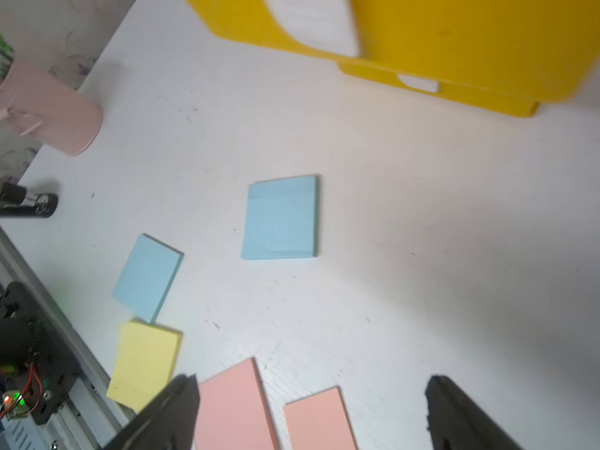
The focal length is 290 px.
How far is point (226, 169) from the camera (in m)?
0.338
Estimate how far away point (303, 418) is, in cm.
23.8
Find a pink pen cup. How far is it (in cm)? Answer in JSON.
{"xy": [34, 103], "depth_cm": 38.0}
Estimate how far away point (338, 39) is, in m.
0.115
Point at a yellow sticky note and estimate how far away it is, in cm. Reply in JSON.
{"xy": [148, 345], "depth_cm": 30.7}
